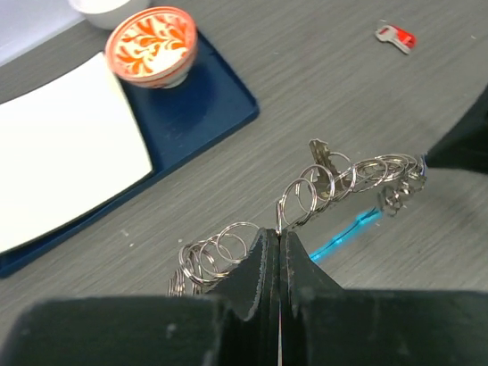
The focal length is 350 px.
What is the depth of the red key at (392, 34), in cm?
46.1
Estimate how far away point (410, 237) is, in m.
0.345
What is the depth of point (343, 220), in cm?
36.0
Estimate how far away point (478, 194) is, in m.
0.354
